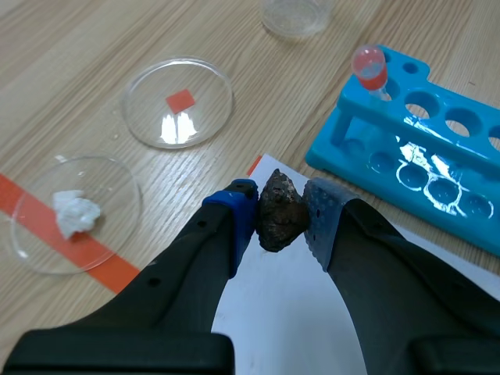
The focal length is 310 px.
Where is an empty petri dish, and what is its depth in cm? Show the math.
Position in the image: (177, 102)
Opposite edges: (128, 127), (227, 78)
Size in pixels = sqrt((227 - 128)**2 + (127 - 78)**2) = 110 px
Actual size ~ 9.3 cm
Distance from the camera = focal length * actual size / size in pixels = 310 * 9.3 / 110 = 26.2 cm
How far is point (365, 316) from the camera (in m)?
0.099
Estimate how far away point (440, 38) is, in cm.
28.5
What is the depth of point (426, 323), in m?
0.071
